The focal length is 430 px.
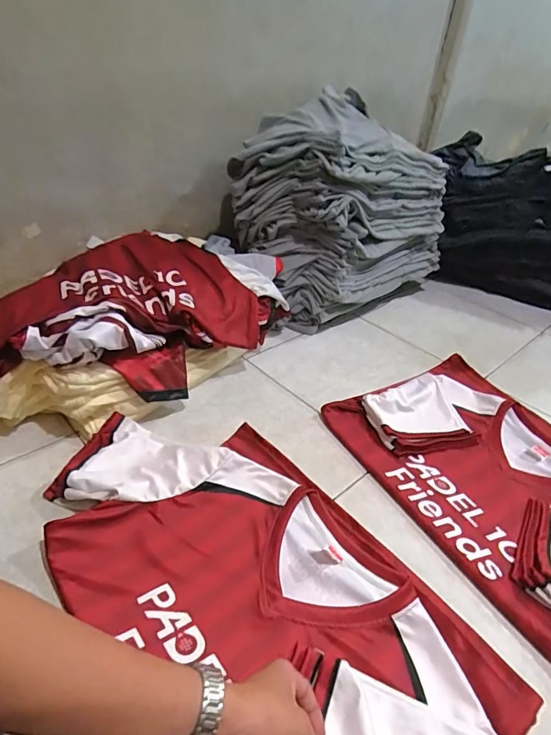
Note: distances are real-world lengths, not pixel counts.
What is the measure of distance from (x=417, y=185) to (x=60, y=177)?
849 mm

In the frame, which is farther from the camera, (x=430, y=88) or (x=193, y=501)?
(x=430, y=88)

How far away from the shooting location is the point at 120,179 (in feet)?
3.27

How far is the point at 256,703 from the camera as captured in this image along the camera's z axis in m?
0.37

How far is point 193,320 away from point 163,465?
0.26 meters

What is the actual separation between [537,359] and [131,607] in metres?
1.05

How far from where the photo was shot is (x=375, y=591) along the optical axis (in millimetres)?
567

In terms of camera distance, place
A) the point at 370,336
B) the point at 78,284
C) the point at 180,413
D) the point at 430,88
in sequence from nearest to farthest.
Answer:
the point at 78,284, the point at 180,413, the point at 370,336, the point at 430,88

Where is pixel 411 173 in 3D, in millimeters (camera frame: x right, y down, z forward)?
(331, -476, 1062)

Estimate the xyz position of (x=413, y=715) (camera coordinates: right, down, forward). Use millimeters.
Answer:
(148, 374, 467)

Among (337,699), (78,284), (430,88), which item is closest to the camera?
(337,699)

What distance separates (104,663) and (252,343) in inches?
25.97

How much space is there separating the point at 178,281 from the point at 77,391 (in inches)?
11.03

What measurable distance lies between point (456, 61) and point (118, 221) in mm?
1134

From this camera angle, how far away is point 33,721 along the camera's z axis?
29.3cm

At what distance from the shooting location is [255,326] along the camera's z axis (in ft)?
2.94

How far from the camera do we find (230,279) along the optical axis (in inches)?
35.88

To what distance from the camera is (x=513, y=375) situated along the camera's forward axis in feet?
3.40

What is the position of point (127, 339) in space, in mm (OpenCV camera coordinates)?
(-249, -47, 727)

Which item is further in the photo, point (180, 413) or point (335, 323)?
point (335, 323)

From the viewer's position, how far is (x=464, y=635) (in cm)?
53.2

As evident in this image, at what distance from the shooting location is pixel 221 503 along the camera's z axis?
2.218ft

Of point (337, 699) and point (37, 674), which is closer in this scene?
point (37, 674)
